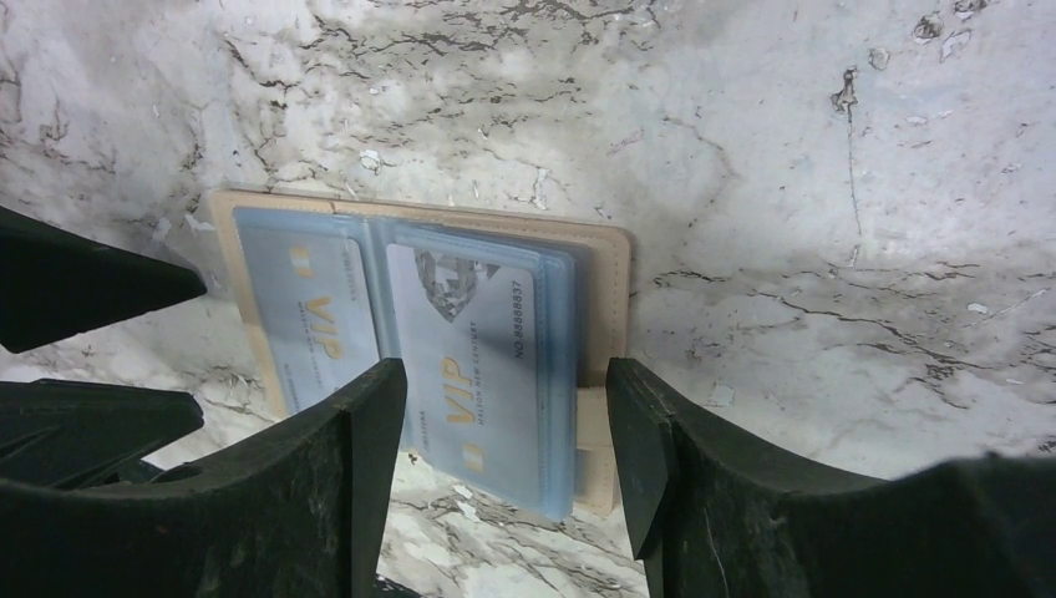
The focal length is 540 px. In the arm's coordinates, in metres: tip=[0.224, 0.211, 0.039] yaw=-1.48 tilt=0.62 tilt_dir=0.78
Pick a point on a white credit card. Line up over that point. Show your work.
White credit card: pixel (463, 299)
Where the gripper would land: (524, 350)
Offset right in the picture ≈ -0.020 m
Offset up in the picture ≈ 0.013 m
Picture right, in the arm's axes = (cos(yaw), sin(yaw)) = (cos(-1.48), sin(-1.48)) = (0.091, -0.996)
Picture up, in the arm's axes = (-sin(yaw), cos(yaw)) = (0.996, 0.091)
Move = offset right × picture right + offset up × picture up = -0.020 × (0.091, -0.996) + 0.013 × (0.996, 0.091) = (0.011, 0.021) m
New position = tip + move = (0.224, 0.211) + (0.011, 0.021) = (0.235, 0.232) m
Distance to move = √(0.011² + 0.021²) = 0.024 m
Lined up before moving (within 0.02 m)? 0.024 ≥ 0.02, so no
